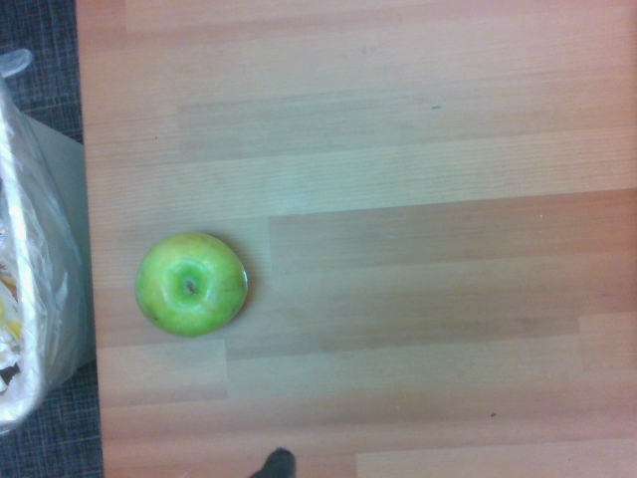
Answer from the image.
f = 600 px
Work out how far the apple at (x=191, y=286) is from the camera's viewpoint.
It's 0.41 metres away.
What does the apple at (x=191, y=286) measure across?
I'd estimate 0.07 metres.
